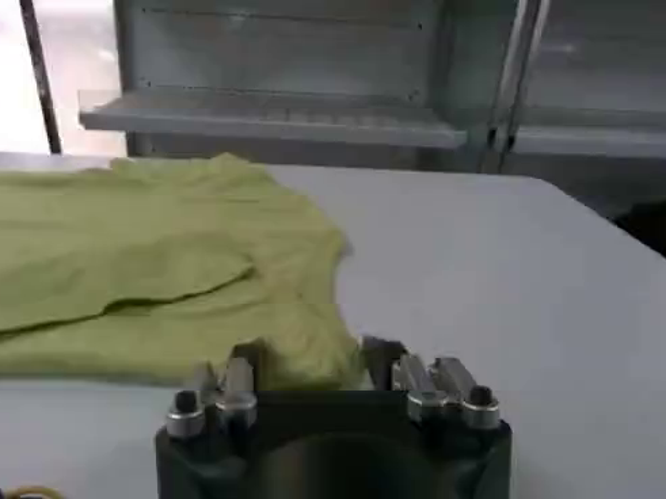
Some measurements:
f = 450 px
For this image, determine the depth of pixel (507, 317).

28.7 centimetres

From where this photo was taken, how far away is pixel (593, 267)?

36.0 centimetres

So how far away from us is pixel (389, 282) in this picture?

31.3 centimetres

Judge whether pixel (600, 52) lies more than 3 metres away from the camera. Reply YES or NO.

NO

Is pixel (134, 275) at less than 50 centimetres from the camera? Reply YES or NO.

YES

